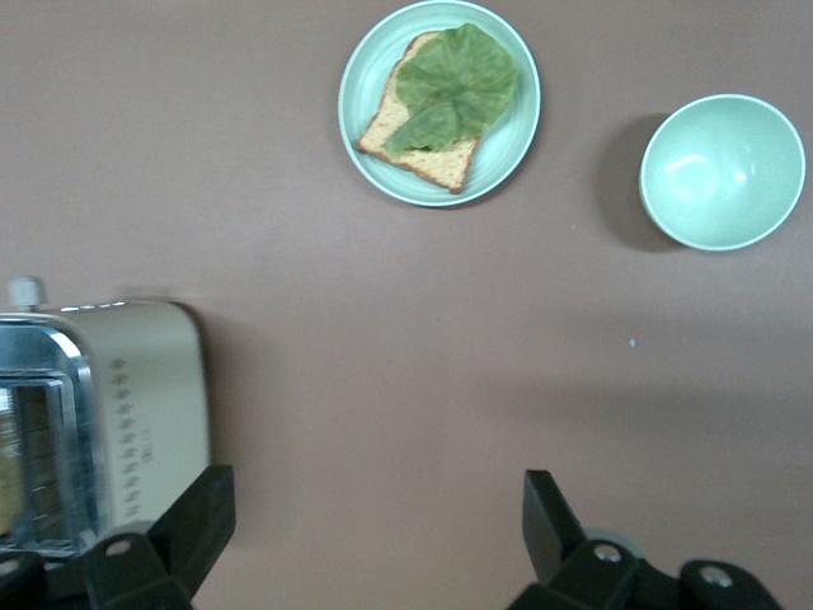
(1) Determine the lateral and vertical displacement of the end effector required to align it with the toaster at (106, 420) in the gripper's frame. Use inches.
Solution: 9.6 to the left, 2.0 down
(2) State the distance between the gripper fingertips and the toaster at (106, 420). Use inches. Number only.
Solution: 13.5
